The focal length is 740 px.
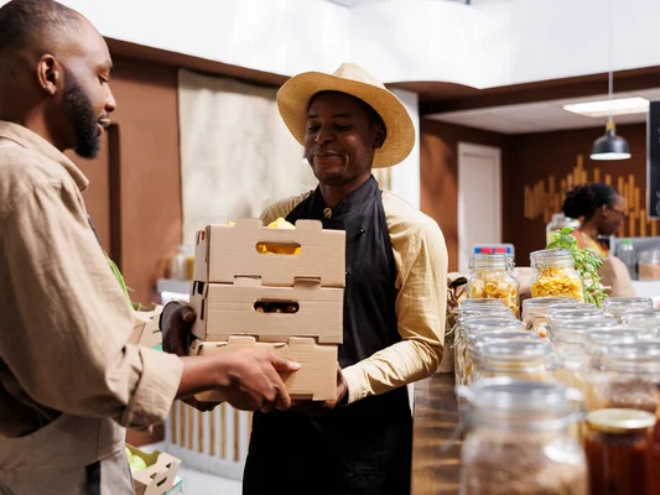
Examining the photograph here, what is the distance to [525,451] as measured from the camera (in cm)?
74

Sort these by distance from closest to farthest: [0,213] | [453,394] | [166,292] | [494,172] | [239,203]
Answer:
[0,213]
[453,394]
[166,292]
[239,203]
[494,172]

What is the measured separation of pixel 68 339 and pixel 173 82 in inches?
182

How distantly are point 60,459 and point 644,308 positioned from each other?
110 centimetres

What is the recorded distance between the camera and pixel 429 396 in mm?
1824

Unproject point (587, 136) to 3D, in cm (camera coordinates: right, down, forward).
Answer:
(312, -134, 892)

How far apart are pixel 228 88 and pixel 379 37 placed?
1.49 metres

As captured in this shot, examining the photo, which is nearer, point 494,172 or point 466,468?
point 466,468

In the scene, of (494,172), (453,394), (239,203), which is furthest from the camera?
(494,172)

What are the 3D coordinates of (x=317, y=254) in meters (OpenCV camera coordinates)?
(-0.02, 0.01, 1.45)

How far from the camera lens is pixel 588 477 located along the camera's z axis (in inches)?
32.2

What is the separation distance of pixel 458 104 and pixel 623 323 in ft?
21.4

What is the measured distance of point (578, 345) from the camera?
111cm

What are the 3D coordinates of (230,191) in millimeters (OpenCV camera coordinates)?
(-779, -443, 5807)

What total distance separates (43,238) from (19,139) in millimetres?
244

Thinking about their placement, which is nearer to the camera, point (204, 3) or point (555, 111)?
point (204, 3)

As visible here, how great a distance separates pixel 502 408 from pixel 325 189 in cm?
127

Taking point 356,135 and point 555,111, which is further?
point 555,111

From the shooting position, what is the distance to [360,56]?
6.46m

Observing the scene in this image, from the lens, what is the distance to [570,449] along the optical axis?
754 millimetres

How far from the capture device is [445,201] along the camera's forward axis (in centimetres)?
833

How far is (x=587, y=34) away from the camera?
608 cm

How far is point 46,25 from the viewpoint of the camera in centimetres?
129
